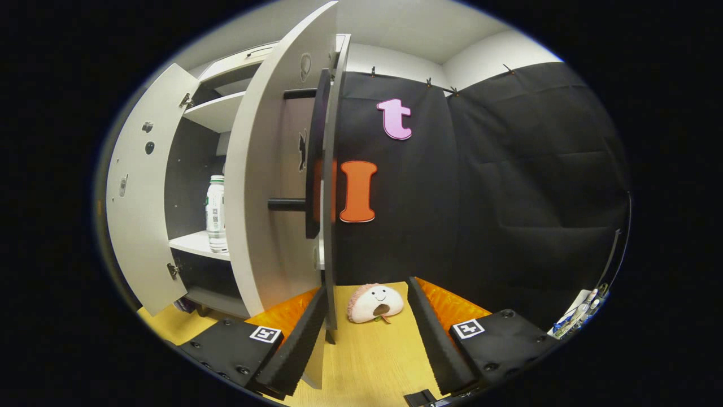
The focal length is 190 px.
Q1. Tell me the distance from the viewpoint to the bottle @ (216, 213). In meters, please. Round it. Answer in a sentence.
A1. Its depth is about 0.31 meters.

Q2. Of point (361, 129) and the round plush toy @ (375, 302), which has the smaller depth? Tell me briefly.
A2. Looks like the round plush toy @ (375, 302).

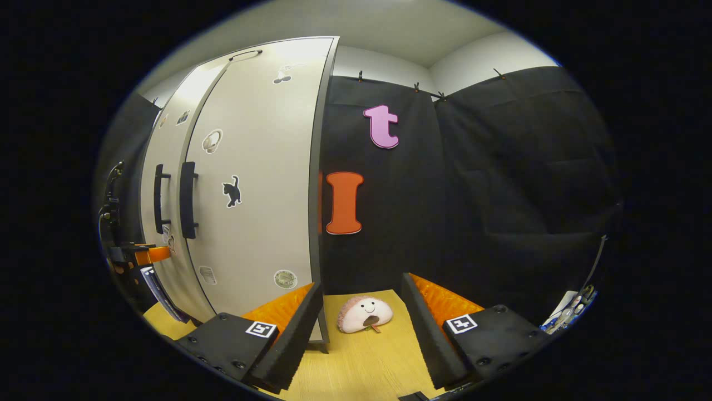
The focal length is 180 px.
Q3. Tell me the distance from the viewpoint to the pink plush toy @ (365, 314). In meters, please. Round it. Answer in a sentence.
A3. Its depth is about 0.51 meters.

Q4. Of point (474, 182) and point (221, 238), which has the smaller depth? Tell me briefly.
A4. Looks like point (221, 238).

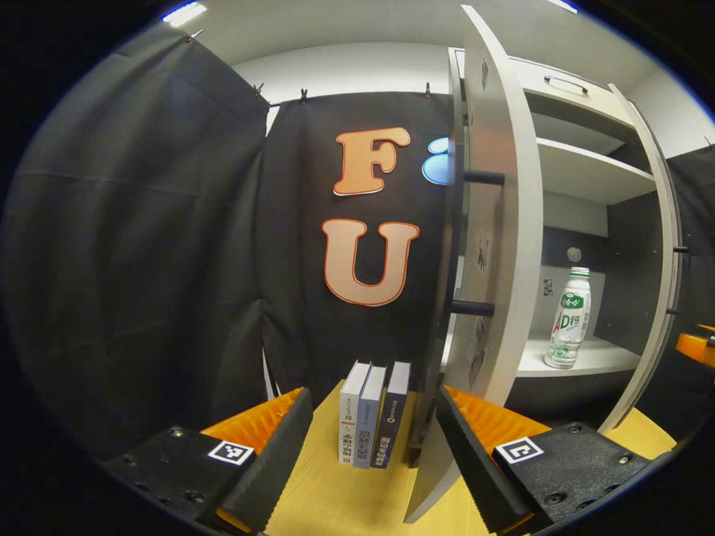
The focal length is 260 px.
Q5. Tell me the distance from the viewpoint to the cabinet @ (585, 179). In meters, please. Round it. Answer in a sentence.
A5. Its depth is about 0.38 meters.

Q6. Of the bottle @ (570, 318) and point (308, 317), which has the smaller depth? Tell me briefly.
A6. Looks like the bottle @ (570, 318).

